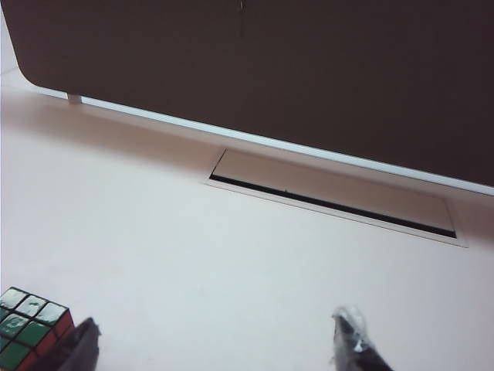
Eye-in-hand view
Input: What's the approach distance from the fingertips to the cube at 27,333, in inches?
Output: 4.0 inches
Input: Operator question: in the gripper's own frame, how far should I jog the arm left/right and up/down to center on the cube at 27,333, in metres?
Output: left by 0.163 metres and down by 0.153 metres
